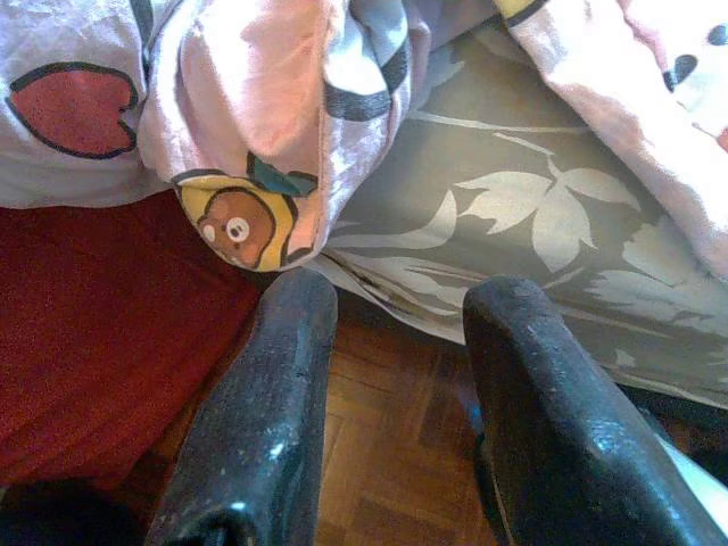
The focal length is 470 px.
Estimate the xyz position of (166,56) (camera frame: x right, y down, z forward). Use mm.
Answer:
(-101, -111, 229)

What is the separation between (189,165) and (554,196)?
191 millimetres

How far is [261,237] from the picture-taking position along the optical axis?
0.788 ft

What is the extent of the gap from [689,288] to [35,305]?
1.515ft

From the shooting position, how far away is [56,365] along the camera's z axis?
16.00 inches

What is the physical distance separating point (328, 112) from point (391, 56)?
0.042 m

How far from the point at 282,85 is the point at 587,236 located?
17.0cm

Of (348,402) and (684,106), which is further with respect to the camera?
(348,402)

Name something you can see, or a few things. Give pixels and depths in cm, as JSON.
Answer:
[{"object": "wooden floor", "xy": [375, 456], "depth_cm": 59.2}]

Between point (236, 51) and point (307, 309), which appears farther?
point (236, 51)

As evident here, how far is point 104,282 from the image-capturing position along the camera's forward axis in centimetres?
43.2

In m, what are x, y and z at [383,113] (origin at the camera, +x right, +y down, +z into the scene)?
(0.007, -0.068, 0.192)

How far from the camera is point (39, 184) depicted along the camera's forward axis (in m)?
0.266

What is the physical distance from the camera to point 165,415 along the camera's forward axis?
0.570 meters

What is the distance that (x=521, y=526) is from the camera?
7.0 centimetres

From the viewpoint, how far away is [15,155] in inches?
9.49

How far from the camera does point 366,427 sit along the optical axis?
60.2 centimetres
